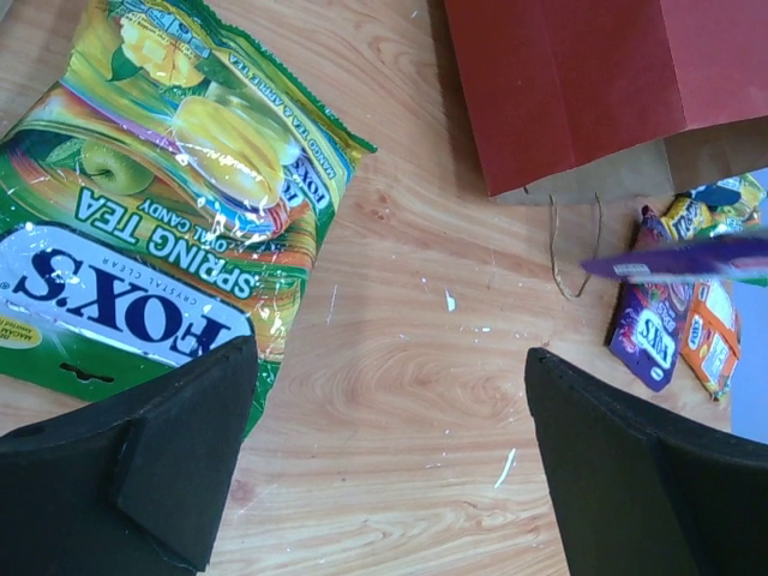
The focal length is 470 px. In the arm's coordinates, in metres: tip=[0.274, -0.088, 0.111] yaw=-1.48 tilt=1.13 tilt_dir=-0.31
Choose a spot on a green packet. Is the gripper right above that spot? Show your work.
Green packet: at (177, 174)
Where the gripper would land: (273, 345)
Gap right in the picture ~ -0.050 m
Gap up in the picture ~ 0.066 m
Picture right, in the arm's axes = (cos(yaw), sin(yaw)) = (cos(-1.48), sin(-1.48)) = (0.091, -0.996)
Picture up, in the arm's axes = (-sin(yaw), cos(yaw)) = (0.996, 0.091)
Move = gap right * picture right + gap up * picture up = -0.050 * (0.091, -0.996) + 0.066 * (0.996, 0.091) = (0.061, 0.056) m
Goal = tip + move = (0.274, -0.088) + (0.061, 0.056) = (0.335, -0.032) m
Length of the move = sqrt(0.061**2 + 0.056**2) = 0.083 m
Lined up (within 0.02 m)? 0.083 >= 0.02, so no
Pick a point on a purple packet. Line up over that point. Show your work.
Purple packet: at (652, 311)
Where the gripper would land: (273, 345)
Gap right in the picture ~ 0.399 m
Gap up in the picture ~ 0.039 m
Picture right, in the arm's axes = (cos(yaw), sin(yaw)) = (cos(-1.48), sin(-1.48)) = (0.091, -0.996)
Picture up, in the arm's axes = (-sin(yaw), cos(yaw)) = (0.996, 0.091)
Move = gap right * picture right + gap up * picture up = 0.399 * (0.091, -0.996) + 0.039 * (0.996, 0.091) = (0.075, -0.394) m
Goal = tip + move = (0.274, -0.088) + (0.075, -0.394) = (0.349, -0.482) m
Length of the move = sqrt(0.075**2 + (-0.394)**2) = 0.401 m
Lined up already (within 0.02 m)? 0.401 >= 0.02, so no
